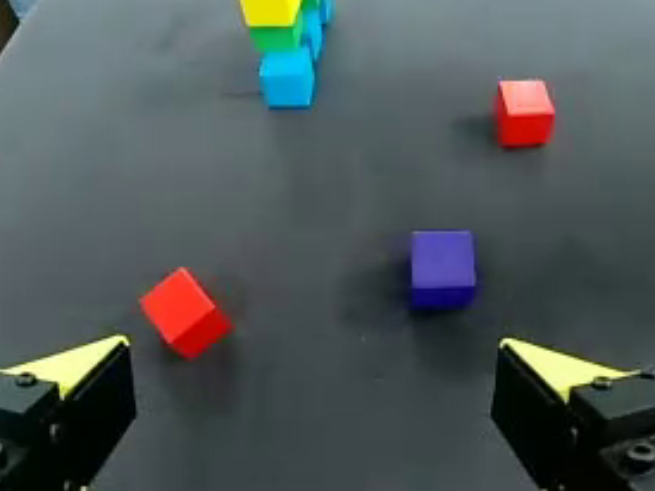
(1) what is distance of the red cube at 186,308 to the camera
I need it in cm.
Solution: 24.3
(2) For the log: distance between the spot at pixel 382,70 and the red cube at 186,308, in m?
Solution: 0.218
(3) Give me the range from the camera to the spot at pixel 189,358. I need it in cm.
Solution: 25.9
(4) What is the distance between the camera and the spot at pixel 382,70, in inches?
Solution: 13.6
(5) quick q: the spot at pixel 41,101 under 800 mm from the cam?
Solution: Yep
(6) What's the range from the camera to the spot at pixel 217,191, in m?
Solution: 0.310
